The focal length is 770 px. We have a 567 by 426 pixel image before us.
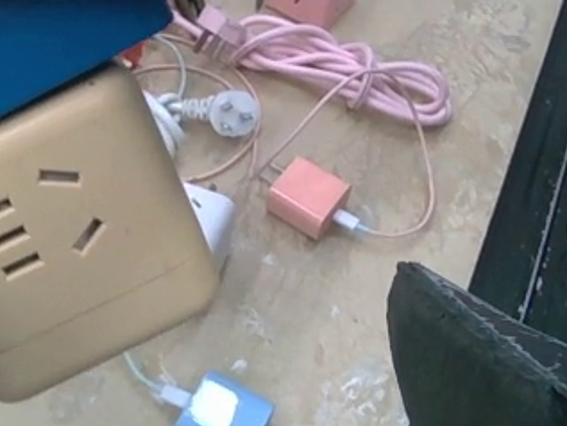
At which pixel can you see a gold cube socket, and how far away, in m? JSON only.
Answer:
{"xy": [50, 237], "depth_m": 0.144}

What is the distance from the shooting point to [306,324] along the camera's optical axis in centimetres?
49.0

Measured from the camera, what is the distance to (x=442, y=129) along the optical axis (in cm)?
59.8

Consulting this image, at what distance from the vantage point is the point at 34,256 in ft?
0.477

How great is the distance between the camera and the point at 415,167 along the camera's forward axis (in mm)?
574

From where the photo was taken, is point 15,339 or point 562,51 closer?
point 15,339

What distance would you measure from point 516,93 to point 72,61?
1.791ft

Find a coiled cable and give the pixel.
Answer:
(401, 88)

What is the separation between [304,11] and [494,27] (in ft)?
0.549

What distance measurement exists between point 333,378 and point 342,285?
0.064 meters

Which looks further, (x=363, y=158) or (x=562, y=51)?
(x=562, y=51)

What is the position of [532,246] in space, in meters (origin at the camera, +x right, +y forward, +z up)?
(0.168, 0.551, -0.021)

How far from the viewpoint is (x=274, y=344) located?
1.572ft

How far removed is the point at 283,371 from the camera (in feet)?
1.541

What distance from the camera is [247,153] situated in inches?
22.15

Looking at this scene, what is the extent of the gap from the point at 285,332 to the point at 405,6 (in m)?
0.337

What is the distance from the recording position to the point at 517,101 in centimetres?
62.7

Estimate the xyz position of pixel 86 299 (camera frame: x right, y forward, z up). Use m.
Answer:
(-0.039, 0.149, -0.017)

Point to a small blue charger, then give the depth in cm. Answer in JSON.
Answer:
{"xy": [228, 421], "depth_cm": 41.9}

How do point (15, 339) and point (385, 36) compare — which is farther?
point (385, 36)
